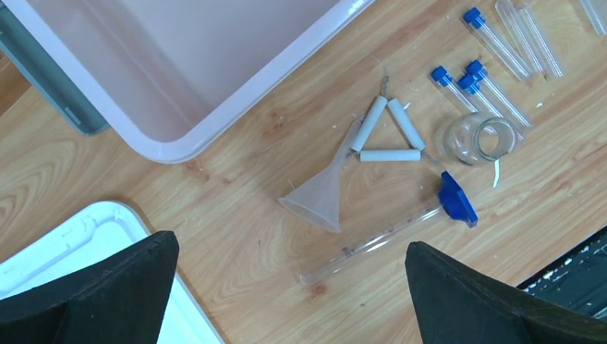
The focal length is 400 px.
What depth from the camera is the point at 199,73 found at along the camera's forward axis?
37.6 centimetres

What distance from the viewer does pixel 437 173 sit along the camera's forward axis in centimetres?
38.9

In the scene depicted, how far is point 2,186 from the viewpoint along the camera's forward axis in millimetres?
383

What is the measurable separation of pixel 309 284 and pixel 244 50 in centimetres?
23.4

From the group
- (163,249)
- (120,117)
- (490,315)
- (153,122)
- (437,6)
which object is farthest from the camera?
(437,6)

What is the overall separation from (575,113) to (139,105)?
386 mm

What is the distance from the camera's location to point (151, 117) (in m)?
0.267

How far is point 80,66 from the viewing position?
0.234 meters

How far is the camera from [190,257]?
391mm

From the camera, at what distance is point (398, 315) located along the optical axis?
39.8cm

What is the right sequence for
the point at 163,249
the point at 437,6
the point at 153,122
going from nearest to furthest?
the point at 163,249 → the point at 153,122 → the point at 437,6

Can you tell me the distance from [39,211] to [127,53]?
0.188 m

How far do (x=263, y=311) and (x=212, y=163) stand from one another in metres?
0.157

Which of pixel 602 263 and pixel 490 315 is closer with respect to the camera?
pixel 490 315

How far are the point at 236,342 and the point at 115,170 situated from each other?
211 millimetres

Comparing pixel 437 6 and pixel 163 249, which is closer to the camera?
pixel 163 249

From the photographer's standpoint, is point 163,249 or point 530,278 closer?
point 163,249

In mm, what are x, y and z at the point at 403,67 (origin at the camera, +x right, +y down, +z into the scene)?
(93, -97, 381)

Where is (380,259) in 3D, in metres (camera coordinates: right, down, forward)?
(0.076, 0.087, 0.394)

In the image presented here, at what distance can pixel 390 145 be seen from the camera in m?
0.385

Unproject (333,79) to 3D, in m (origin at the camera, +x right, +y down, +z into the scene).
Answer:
(0.028, -0.087, 0.381)

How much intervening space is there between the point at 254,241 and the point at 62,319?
320mm

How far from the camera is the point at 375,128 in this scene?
384mm
